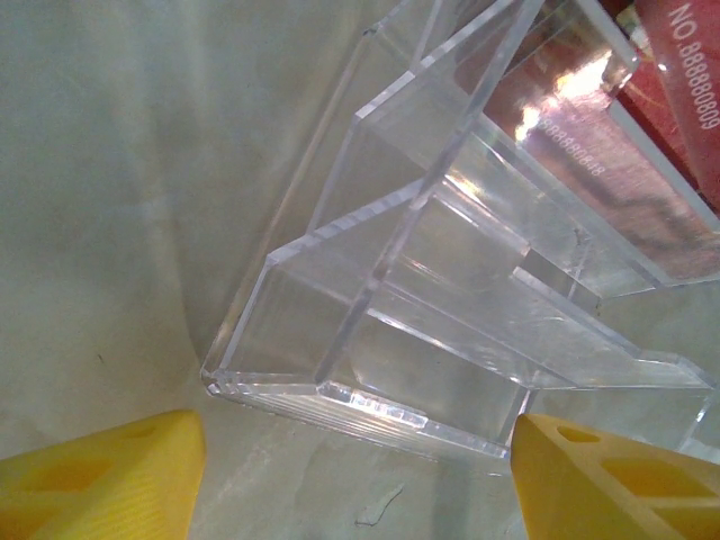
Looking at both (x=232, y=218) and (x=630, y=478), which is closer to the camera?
(x=630, y=478)

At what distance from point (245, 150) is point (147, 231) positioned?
2.7cm

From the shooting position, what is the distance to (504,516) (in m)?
0.157

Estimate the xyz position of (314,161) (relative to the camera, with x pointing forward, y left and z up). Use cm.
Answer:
(10.7, 0.9, 2.7)

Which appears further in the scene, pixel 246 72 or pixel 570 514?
pixel 246 72

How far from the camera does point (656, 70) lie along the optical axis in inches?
2.88

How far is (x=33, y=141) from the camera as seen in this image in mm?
81

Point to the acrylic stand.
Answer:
(449, 304)

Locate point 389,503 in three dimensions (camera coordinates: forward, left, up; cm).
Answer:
(13.1, -1.1, -6.9)

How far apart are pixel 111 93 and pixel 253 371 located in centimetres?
6.7

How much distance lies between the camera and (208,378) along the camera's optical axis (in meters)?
0.102

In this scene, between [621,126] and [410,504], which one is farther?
[410,504]

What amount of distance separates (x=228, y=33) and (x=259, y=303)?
60 mm

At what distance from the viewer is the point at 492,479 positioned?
0.496ft

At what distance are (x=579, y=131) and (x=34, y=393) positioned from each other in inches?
4.67

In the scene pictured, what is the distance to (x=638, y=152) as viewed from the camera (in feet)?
0.284

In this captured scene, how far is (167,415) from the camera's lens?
8.7 centimetres

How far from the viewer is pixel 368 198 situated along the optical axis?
0.114 meters
